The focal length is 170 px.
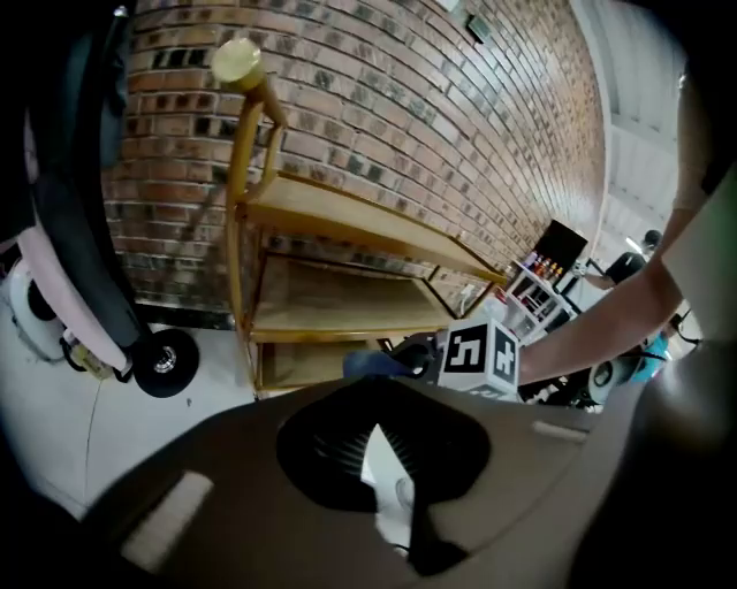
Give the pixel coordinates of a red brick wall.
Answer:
(403, 115)

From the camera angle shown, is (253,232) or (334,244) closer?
(253,232)

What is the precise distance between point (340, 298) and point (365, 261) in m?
0.278

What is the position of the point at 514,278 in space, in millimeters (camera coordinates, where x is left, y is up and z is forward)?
(-1321, 112, 1356)

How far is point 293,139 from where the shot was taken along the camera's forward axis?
0.336m

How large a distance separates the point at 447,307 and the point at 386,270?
0.277 m

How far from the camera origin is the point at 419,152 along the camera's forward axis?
0.458m

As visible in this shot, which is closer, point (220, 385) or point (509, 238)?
point (220, 385)

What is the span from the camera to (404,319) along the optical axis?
0.485 m

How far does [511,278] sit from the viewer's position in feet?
4.364

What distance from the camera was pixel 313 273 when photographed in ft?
1.627

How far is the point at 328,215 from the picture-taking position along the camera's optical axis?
0.817 ft

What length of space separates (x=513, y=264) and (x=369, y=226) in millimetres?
1431

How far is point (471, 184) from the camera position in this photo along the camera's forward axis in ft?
1.941

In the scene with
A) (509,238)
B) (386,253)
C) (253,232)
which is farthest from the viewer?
(509,238)

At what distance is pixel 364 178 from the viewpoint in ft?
1.551

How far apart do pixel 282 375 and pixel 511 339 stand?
69.3 cm

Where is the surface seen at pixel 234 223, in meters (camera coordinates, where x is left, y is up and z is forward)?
(0.158, 0.077, 0.162)
